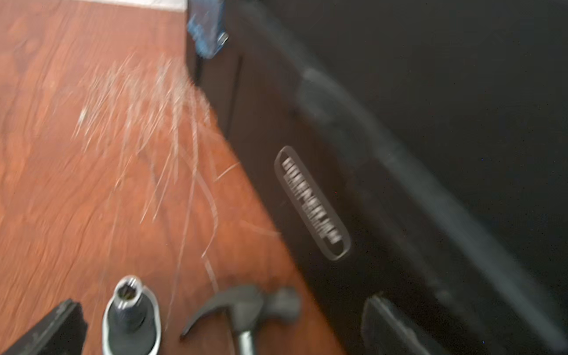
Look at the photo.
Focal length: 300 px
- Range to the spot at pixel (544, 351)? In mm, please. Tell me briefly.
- 89 mm, roughly.
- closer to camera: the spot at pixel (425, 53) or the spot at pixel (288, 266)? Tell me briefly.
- The spot at pixel (425, 53), it seems.
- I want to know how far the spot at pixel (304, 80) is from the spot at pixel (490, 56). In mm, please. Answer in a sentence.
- That's roughly 66 mm.
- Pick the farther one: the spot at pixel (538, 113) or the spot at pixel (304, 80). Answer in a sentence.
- The spot at pixel (304, 80) lies farther out.
